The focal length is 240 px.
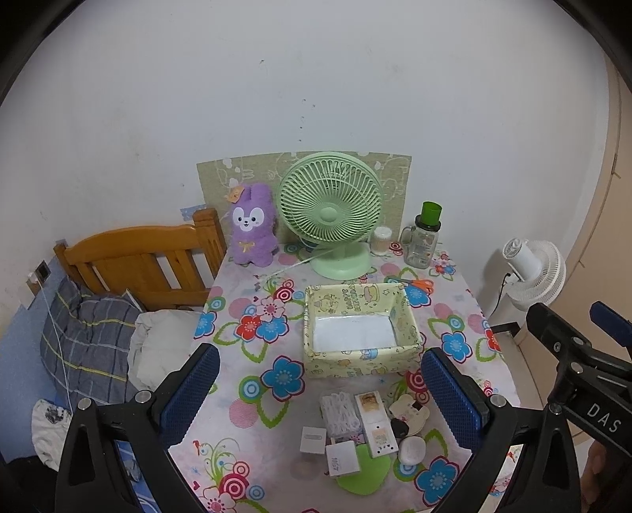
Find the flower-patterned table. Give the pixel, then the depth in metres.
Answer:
[253,414], 0.373 metres

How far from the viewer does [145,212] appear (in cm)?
64.2

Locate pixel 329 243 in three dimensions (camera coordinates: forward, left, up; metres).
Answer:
(0.540, -0.023, 0.072)

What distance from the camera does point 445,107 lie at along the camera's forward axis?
1.548 ft

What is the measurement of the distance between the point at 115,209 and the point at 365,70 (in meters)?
0.90

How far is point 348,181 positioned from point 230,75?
41.6cm

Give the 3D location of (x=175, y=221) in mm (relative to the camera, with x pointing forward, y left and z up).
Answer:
(679, 467, 177)

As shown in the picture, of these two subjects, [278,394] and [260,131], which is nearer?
[278,394]

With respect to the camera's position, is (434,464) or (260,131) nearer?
(434,464)

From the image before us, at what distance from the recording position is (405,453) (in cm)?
29.7

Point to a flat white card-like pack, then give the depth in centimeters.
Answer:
(375, 424), 33.6 centimeters

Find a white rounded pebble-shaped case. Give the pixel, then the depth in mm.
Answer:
[412,450], 299 mm

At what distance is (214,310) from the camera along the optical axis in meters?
0.56

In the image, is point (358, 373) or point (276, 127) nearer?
point (358, 373)

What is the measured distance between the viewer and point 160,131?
47.9cm

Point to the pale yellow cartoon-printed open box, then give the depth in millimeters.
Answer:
(360, 330), 499 millimeters

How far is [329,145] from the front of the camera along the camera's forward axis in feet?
1.85

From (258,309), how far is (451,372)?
0.52 meters

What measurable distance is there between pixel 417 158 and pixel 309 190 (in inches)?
14.61

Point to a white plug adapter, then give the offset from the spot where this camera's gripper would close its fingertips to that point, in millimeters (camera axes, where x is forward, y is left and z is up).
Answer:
(313, 438), offset (193, 9, -223)

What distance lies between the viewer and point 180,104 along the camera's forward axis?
1.442ft

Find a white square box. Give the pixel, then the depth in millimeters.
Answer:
[343, 458], 290 millimeters

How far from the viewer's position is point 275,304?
56.9cm
